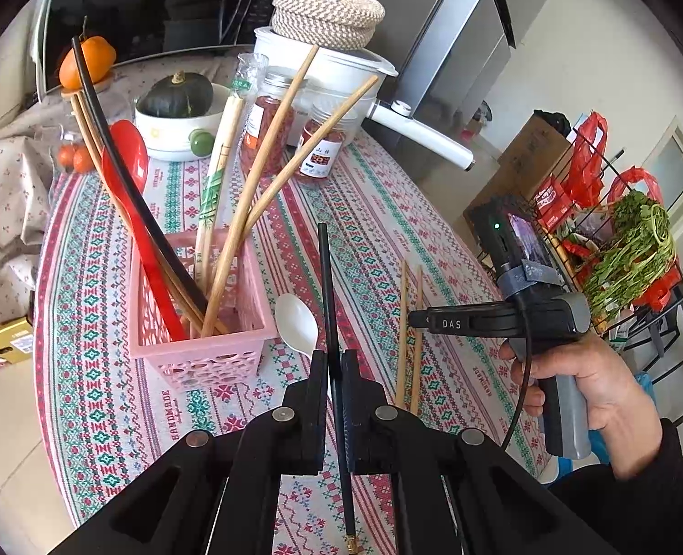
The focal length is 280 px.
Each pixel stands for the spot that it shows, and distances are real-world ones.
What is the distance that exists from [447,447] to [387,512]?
191 millimetres

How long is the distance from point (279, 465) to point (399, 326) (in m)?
0.249

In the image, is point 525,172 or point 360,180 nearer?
point 360,180

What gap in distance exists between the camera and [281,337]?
24.3 centimetres

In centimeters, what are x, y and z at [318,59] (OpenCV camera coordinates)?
(-2.9, -29.1, 28.8)

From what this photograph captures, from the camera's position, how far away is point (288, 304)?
245 millimetres

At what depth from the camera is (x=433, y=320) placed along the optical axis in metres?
0.225

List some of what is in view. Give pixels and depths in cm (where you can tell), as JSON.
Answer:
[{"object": "pink basket", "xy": [198, 345], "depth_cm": 11.8}, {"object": "white spoon", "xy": [298, 320], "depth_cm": 24.3}, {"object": "tablecloth", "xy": [371, 217], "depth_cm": 39.2}, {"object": "red spoon", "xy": [130, 163], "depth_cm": 10.6}, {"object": "black chopstick", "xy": [326, 290]}]

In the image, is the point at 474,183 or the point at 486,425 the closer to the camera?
the point at 486,425

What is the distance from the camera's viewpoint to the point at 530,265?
0.572ft

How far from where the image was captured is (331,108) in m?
0.298

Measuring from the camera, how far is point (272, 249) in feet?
0.974

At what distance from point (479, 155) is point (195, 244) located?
2591 mm

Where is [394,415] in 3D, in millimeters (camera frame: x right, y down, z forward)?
(15, 39, 72)

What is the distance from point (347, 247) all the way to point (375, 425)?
0.281 metres

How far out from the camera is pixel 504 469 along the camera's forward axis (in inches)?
1.83

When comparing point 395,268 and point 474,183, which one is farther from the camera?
point 474,183

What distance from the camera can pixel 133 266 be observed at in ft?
0.415
